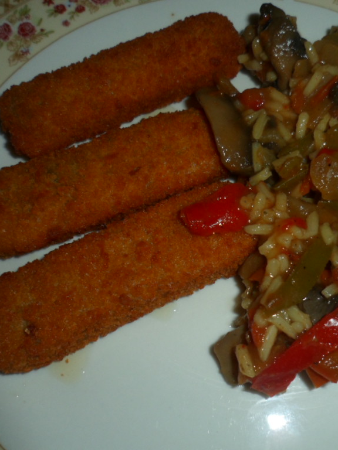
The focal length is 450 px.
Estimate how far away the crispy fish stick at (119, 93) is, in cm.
17.5
